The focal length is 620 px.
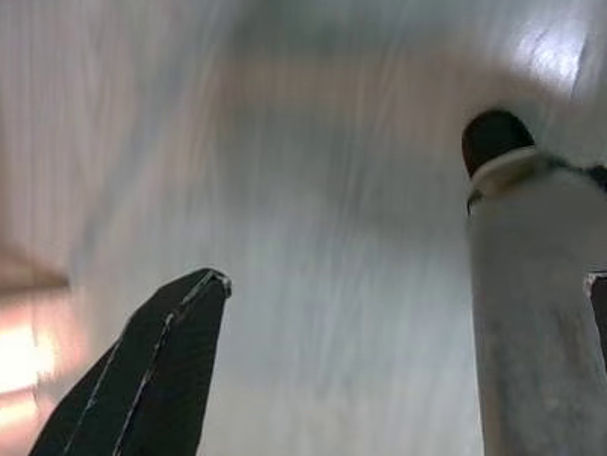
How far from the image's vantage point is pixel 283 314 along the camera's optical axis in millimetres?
731

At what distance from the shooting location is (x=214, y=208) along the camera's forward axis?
710mm

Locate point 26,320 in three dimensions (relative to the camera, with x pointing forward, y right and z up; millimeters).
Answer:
(849, -358, -120)

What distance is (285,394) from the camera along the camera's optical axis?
0.76 metres

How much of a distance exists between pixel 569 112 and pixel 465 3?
147mm

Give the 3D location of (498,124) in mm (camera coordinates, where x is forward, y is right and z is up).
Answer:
(580, 189, 100)

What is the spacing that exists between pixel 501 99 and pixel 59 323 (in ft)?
2.01

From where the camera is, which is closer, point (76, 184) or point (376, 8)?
point (376, 8)

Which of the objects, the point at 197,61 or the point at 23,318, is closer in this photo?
the point at 197,61

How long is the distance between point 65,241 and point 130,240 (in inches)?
3.49

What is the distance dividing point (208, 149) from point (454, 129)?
0.27 m

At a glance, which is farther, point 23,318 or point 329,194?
point 23,318

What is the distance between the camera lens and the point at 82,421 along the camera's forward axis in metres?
0.07

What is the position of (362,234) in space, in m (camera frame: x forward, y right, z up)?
(0.675, 0.066, -0.006)

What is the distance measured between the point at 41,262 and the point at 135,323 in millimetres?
774

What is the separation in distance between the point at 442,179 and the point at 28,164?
480 millimetres

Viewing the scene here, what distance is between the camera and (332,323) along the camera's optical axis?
2.354ft

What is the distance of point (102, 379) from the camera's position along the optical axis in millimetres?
79

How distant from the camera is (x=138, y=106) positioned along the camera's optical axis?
2.282ft

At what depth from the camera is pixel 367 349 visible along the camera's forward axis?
716 mm

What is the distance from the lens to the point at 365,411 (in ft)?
2.44
